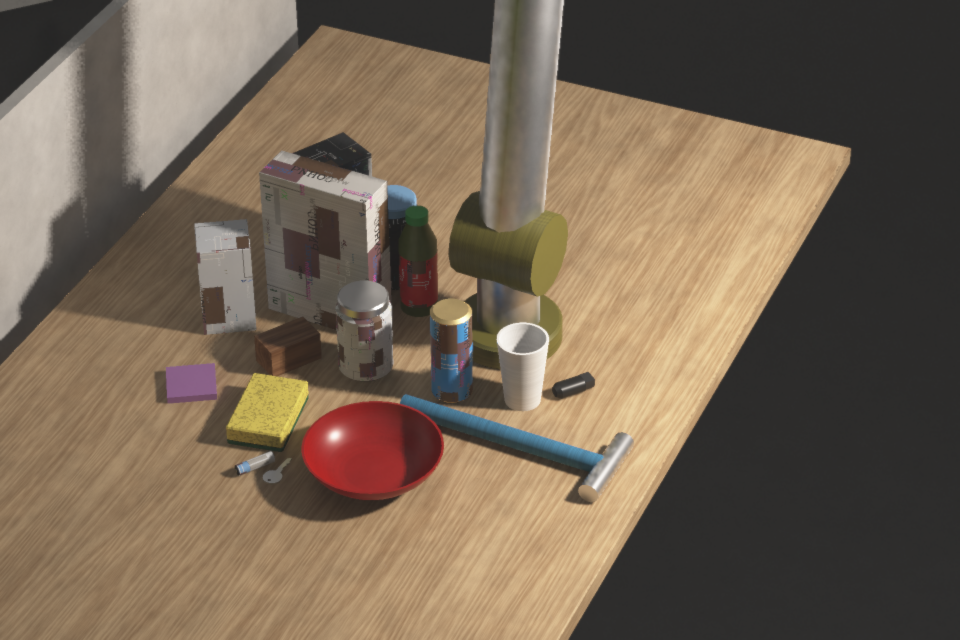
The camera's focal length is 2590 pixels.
Looking through the camera, the box at pixel (225,276) is about 3.38m away.
The Euclidean distance from the box at pixel (225,276) to the battery at pixel (254,463) measures 0.29m.
The segment joining the spot at pixel (859,608) and the tile at pixel (191,383) has a length of 1.39m.
The scene depth at the spot at pixel (859,608) is 4.23m.
